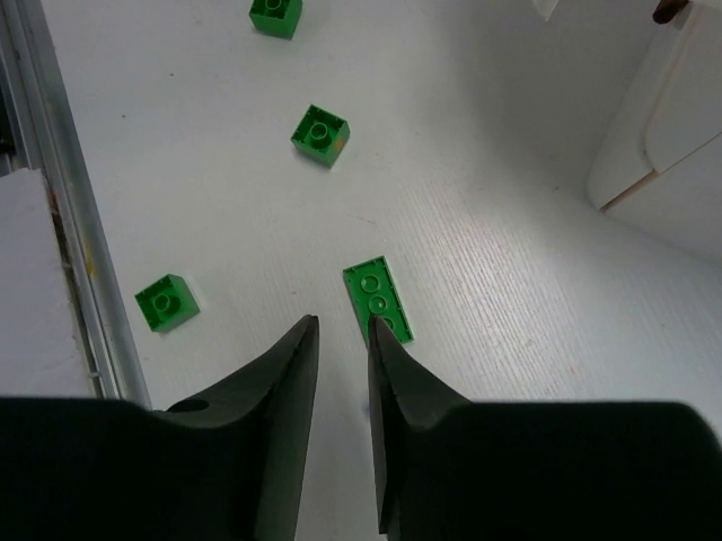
(1) Suppose the small green lego at 322,134 is pushed on its left side, camera view. Does it slide toward the dark green lego at 166,303?
Solution: no
(2) In which direction, rightward or leftward from the camera, would a sideways sweep of the dark green lego at 166,303 bring it into contact with the small green lego at 322,134?
Solution: rightward
(3) If a horizontal line sweeps up the photo from its bottom edge, which would it touch first, the small green lego at 322,134 or the dark green lego at 166,303?
Solution: the dark green lego
